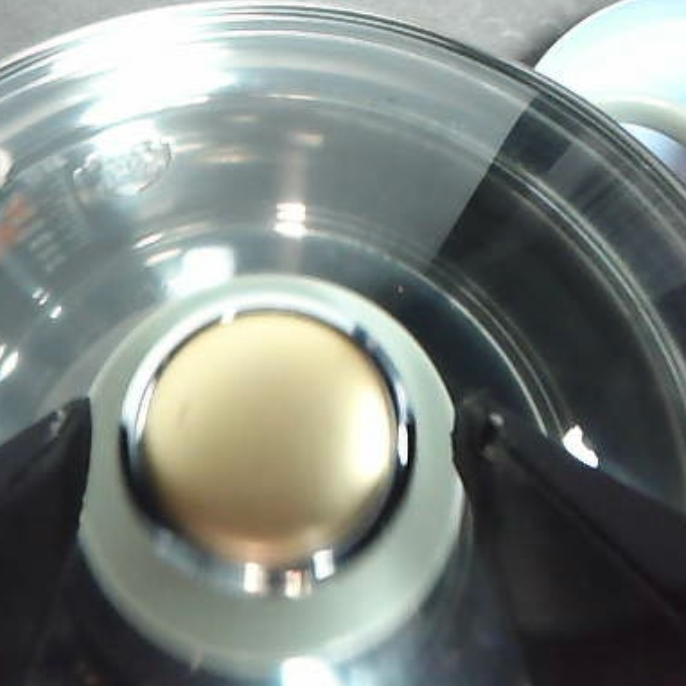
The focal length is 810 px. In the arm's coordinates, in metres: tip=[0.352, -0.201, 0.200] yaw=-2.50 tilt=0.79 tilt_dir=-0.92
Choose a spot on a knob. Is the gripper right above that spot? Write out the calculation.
Knob: pixel (266, 428)
Spot straight below the gripper: (275, 422)
Gap right in the picture ≈ 0.000 m
Gap up in the picture ≈ -0.002 m
Picture right, in the arm's axes = (cos(yaw), sin(yaw)) = (cos(-2.50), sin(-2.50)) = (-0.801, -0.598)
Picture up, in the arm's axes = (-sin(yaw), cos(yaw)) = (0.598, -0.801)
Move = gap right · picture right + gap up · picture up = 0.000 · (-0.801, -0.598) + (-0.002) · (0.598, -0.801) = (-0.001, 0.002) m
Goal = tip + move = (0.352, -0.201) + (-0.001, 0.002) = (0.351, -0.199) m
Distance to move = √((-0.001)² + 0.002²) = 0.002 m
Lined up (within 0.02 m)? 0.002 < 0.02, so yes
